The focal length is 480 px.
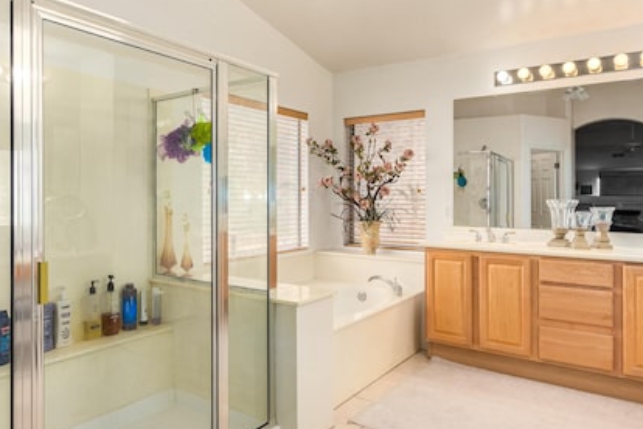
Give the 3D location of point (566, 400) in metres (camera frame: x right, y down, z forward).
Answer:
(1.55, 1.17, 3.11)

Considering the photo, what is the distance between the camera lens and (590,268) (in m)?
3.12

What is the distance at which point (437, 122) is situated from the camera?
4100 millimetres

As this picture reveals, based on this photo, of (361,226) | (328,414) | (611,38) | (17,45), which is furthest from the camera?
(361,226)

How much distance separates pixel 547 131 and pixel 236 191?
98.9 inches

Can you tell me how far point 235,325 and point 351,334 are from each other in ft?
3.31

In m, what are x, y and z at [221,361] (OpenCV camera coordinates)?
(-0.48, 0.70, 2.34)

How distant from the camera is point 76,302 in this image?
2.22 m

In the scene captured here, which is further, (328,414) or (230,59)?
(328,414)

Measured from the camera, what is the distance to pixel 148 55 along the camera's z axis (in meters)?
2.11

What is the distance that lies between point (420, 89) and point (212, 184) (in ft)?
8.23

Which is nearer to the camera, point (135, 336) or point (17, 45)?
point (17, 45)

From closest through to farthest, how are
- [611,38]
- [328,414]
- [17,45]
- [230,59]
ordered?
[17,45] → [230,59] → [328,414] → [611,38]

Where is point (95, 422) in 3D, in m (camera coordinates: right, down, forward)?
(-0.98, 0.90, 2.11)

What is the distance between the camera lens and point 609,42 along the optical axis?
3.36 meters

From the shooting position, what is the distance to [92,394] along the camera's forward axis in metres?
2.15

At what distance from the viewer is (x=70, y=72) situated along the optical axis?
1.94m

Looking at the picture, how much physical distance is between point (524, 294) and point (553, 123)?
1.31 m

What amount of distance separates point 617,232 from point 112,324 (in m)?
3.33

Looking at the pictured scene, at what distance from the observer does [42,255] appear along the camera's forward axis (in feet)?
5.37

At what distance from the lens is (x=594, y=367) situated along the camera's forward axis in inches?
123

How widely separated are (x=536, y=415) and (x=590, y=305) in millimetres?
795
